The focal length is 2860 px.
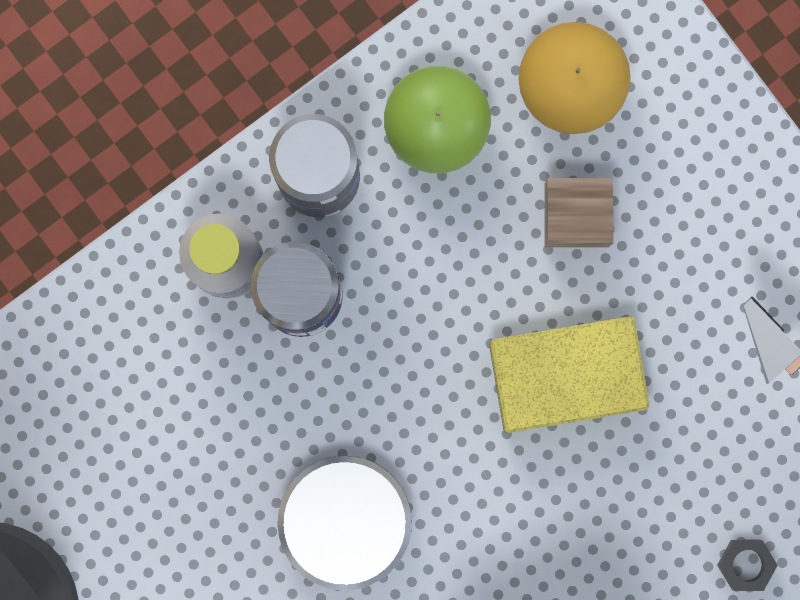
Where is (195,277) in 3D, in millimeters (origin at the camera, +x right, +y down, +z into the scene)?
(-125, -14, 1750)

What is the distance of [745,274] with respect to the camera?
72.75 inches

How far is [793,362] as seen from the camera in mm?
1727

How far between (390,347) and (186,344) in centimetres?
13.2

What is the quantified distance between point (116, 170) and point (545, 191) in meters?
0.853

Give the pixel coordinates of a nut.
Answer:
(765,565)

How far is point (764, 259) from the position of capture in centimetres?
184.8

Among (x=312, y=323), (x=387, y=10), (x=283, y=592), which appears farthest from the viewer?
(x=387, y=10)

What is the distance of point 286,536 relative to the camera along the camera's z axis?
1805mm

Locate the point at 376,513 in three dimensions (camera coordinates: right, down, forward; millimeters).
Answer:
(-15, 135, 1805)

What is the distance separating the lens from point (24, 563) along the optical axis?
5.918 feet

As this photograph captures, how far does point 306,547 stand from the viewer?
1.804 m

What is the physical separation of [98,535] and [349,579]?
168 millimetres

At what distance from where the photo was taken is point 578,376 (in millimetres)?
1806

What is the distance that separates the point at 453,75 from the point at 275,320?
208 millimetres

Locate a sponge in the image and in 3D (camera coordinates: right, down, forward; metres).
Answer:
(569, 374), at (0.107, 0.047, 1.806)

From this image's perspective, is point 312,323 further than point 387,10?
No

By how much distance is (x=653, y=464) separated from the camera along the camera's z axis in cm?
184.2

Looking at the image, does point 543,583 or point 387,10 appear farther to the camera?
point 387,10
